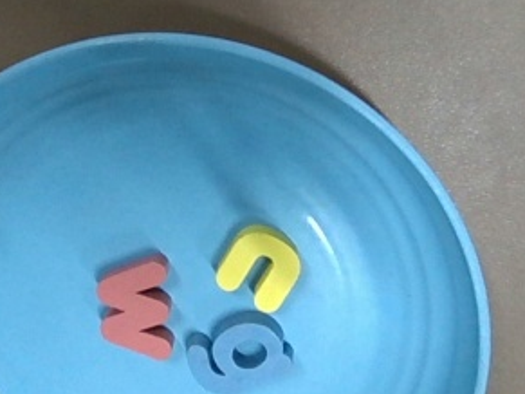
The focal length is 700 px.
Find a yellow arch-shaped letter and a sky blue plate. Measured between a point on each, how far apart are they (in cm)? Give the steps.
Yellow arch-shaped letter: pixel (258, 243), depth ≈ 22.1 cm
Sky blue plate: pixel (107, 152), depth ≈ 22.3 cm
Difference in the image plane ≈ 5.6 cm
Depth difference = 22.3 - 22.1 = 0.2 cm
Distance = √(difference in the image plane² + depth difference²) = √(5.6² + 0.2²) = 5.6 cm
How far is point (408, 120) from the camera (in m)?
0.22
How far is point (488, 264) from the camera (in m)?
0.23
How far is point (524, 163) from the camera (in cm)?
21.6
